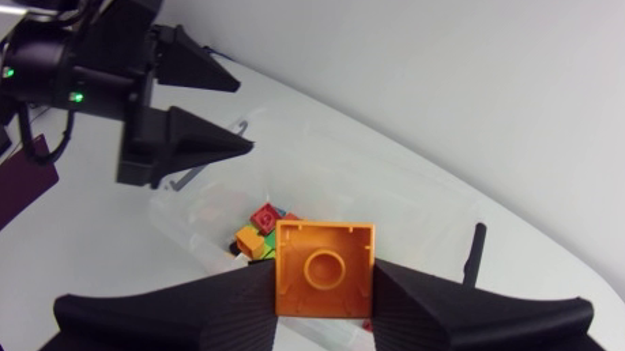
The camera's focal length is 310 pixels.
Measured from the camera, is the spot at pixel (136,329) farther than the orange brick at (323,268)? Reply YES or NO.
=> NO.
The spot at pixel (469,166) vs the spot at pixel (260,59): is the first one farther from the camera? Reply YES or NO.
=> NO.
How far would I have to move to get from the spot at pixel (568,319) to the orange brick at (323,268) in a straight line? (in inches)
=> About 3.1 inches.
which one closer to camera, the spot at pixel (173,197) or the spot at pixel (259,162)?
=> The spot at pixel (173,197).
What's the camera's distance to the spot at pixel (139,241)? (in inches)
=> About 16.3 inches.
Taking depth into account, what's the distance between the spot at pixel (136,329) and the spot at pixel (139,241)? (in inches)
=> About 17.7 inches.
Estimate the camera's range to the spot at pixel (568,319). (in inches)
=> About 1.4 inches.
